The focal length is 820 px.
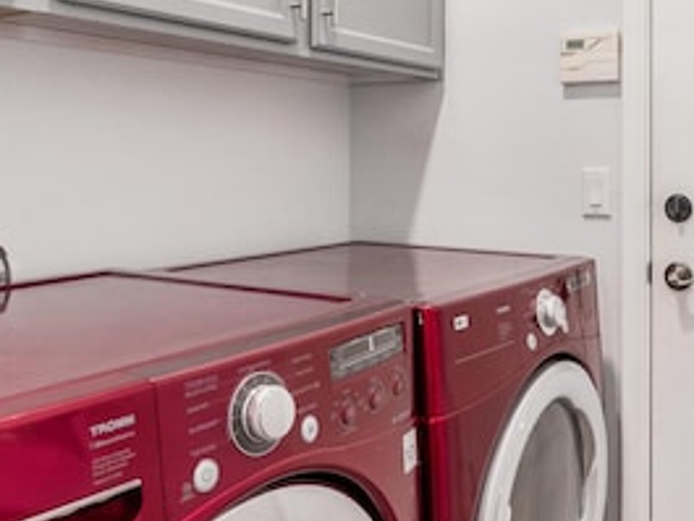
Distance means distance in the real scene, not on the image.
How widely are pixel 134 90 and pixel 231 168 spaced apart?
314mm

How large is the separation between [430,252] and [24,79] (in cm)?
99

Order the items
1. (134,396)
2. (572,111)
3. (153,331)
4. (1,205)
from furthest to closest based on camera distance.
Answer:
(572,111), (1,205), (153,331), (134,396)

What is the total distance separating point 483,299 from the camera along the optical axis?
143 cm

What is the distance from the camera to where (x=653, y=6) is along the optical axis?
1.78 meters

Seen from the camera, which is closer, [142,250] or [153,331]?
[153,331]

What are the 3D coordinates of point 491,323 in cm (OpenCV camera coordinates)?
(26, 11, 144)

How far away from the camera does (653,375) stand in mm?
1902

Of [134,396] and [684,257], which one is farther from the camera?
[684,257]

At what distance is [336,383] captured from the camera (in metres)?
1.13

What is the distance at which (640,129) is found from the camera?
1822 mm

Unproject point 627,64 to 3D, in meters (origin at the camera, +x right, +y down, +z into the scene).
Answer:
(0.66, -0.46, 1.82)

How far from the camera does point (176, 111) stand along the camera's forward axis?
1.89 metres

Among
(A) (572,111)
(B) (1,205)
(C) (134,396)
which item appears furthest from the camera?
(A) (572,111)

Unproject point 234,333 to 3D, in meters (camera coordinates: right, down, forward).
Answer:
(-0.14, 0.09, 1.13)

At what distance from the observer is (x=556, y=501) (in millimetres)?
1801

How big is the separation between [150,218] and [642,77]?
1.15m

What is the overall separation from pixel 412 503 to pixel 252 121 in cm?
111

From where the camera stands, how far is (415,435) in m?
1.28

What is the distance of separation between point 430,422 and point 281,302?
12.1 inches

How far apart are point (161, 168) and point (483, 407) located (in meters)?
0.91

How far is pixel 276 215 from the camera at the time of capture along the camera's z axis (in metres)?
2.15

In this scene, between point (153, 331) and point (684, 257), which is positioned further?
point (684, 257)
